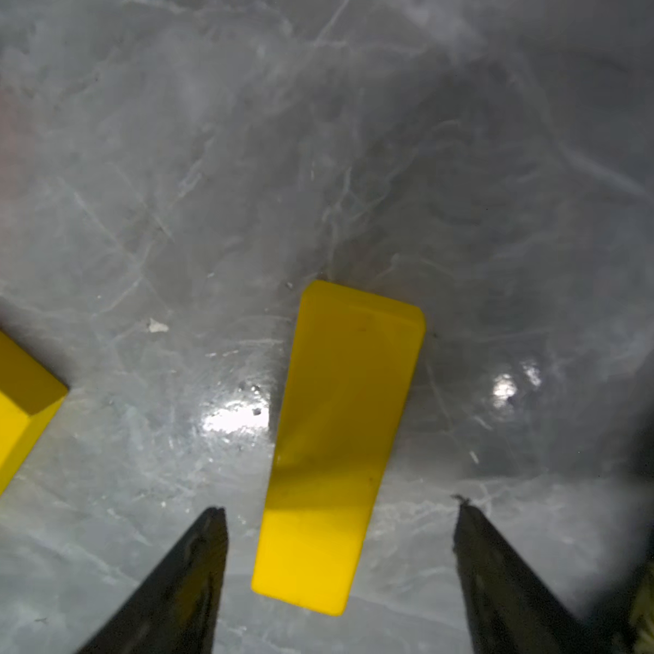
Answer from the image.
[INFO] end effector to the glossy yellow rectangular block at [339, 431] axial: 0.9 centimeters.
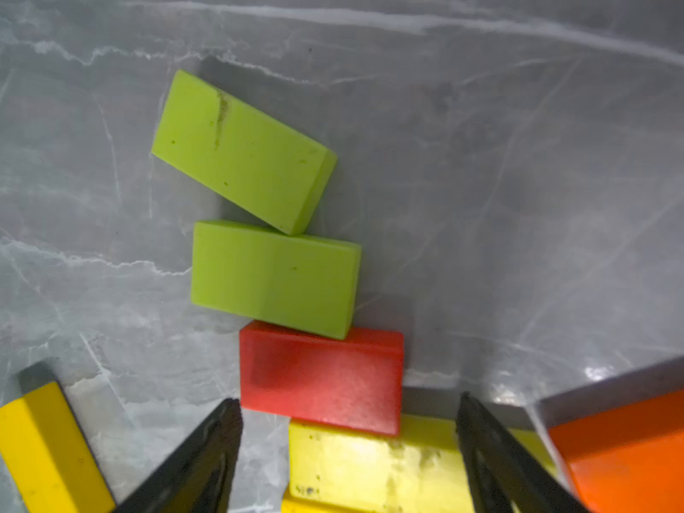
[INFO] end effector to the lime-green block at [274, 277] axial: 2.5 centimeters.
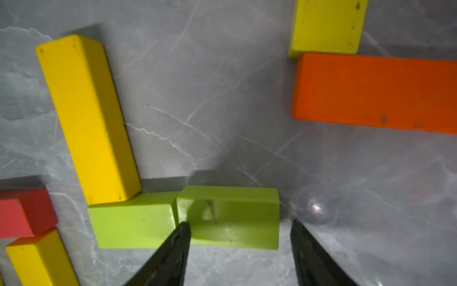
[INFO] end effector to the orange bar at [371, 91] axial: 1.4 centimeters.
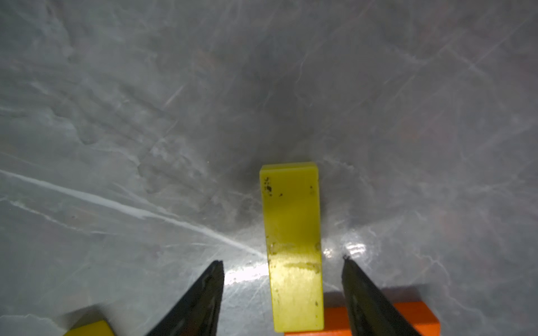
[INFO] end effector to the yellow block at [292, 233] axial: 0.9 centimeters.
